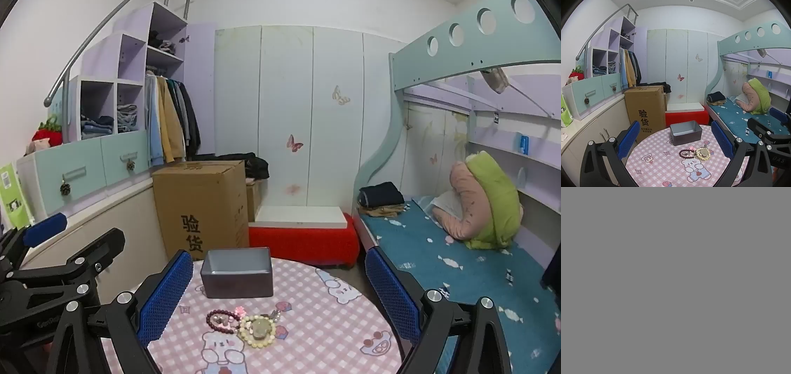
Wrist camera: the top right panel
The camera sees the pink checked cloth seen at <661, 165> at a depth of 27.1 cm.
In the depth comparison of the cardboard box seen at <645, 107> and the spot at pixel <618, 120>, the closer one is the spot at pixel <618, 120>.
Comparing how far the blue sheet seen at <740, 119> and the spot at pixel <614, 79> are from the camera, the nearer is the spot at pixel <614, 79>.
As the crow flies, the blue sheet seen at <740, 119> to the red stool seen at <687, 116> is 86.4 cm.
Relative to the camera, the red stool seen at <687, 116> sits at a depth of 145.6 cm.
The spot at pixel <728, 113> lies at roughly 118.4 cm from the camera.
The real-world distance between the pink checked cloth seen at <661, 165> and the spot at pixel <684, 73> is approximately 153.4 cm.
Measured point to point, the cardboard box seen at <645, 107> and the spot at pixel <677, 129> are 63.2 cm apart.
